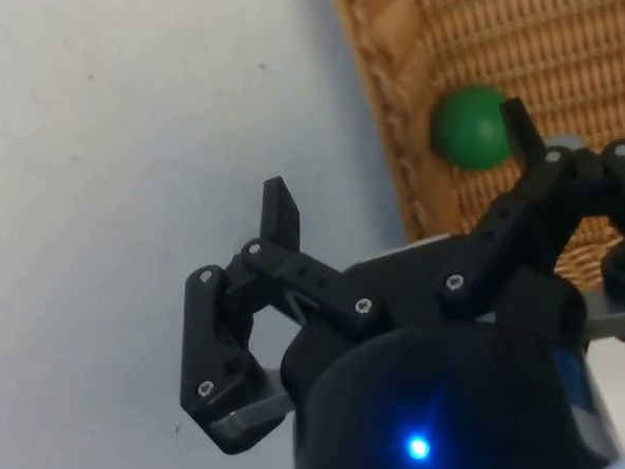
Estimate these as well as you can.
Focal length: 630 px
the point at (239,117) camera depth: 36.8 cm.
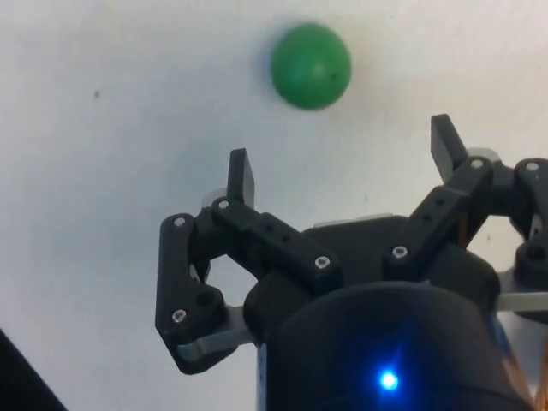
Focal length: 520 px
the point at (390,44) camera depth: 29.4 cm.
